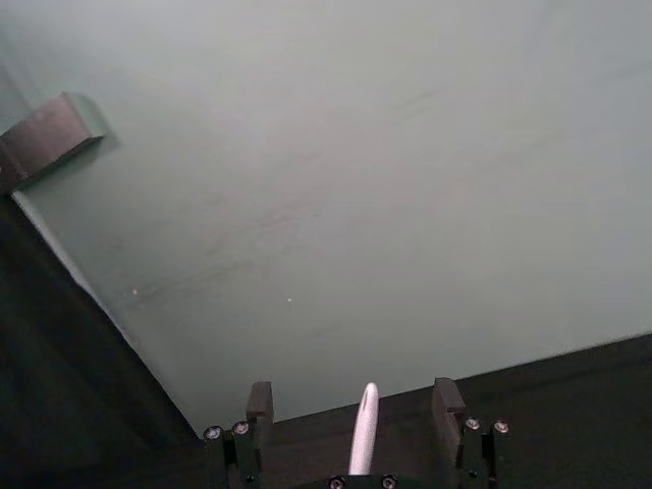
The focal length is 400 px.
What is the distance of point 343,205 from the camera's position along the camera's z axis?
71.8 cm

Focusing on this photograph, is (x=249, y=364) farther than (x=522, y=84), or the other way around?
(x=249, y=364)

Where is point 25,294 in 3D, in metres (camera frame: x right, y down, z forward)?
(-0.614, 0.102, 0.815)

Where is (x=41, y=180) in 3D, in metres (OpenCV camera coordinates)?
(-0.581, -0.132, 0.813)

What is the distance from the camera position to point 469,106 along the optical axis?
2.038 ft

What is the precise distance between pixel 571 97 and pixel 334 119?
1.175ft

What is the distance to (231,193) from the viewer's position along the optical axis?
0.748m

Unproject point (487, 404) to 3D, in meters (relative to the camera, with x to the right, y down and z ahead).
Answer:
(0.163, 0.161, 0.402)

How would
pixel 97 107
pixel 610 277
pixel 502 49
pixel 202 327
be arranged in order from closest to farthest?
pixel 502 49 < pixel 610 277 < pixel 97 107 < pixel 202 327

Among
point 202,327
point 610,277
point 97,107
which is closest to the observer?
point 610,277

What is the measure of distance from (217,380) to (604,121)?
90.1 centimetres

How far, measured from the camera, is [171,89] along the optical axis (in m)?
0.693

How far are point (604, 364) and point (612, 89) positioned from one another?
1.379 ft

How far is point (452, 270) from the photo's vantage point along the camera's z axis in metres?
0.725

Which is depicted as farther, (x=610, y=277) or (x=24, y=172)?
(x=24, y=172)

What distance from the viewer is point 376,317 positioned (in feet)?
2.587

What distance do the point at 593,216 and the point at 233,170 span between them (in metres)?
0.615

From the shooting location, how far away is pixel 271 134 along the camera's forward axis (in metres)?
0.693

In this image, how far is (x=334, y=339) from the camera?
2.711ft

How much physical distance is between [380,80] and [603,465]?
1.812ft

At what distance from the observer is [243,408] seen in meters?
0.949

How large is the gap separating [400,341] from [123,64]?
0.721 meters

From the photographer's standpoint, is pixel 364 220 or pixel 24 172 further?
pixel 24 172
